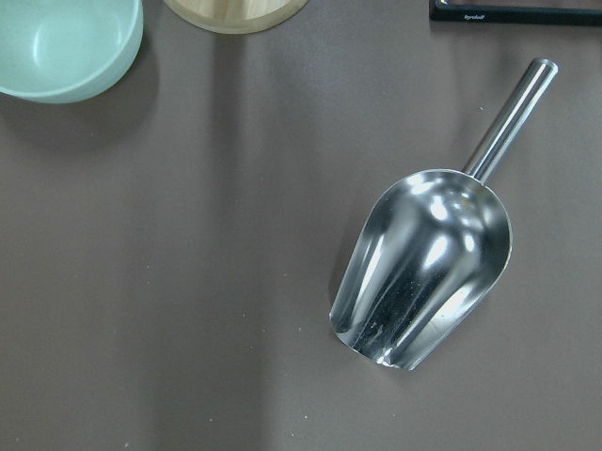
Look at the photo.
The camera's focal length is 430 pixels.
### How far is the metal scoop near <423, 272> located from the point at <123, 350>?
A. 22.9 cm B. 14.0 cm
A.

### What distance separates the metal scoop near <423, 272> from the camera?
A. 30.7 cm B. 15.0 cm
A.

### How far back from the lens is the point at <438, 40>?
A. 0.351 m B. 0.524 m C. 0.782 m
A.

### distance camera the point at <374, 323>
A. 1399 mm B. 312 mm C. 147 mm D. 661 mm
B.

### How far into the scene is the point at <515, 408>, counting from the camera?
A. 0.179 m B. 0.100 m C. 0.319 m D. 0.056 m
C.

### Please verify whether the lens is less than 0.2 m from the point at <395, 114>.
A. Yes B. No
B.

